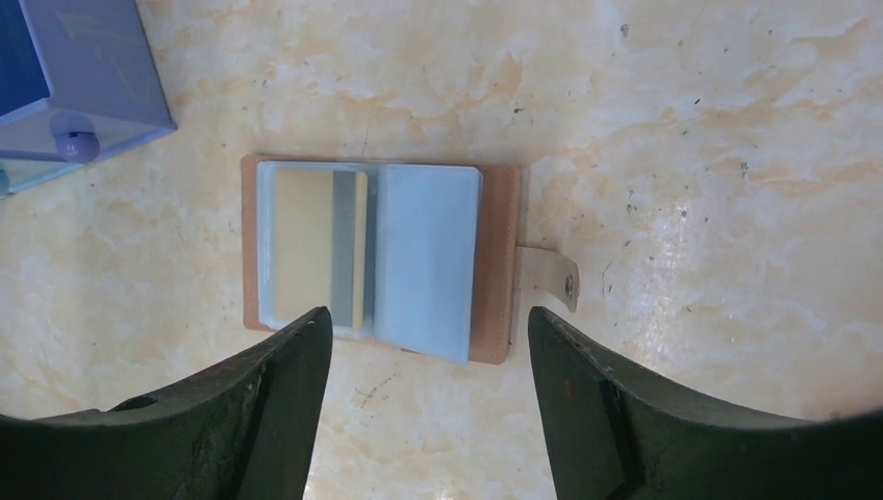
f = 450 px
Which object is farther from the gripper's fingertips in 3D space, the light blue card at (427,260) or the yellow-gold credit card at (312,245)?
The yellow-gold credit card.

If you use the yellow-gold credit card at (312,245) as a reference, is the brown card holder at (502,260) on the left or the right in the photo?
Right.

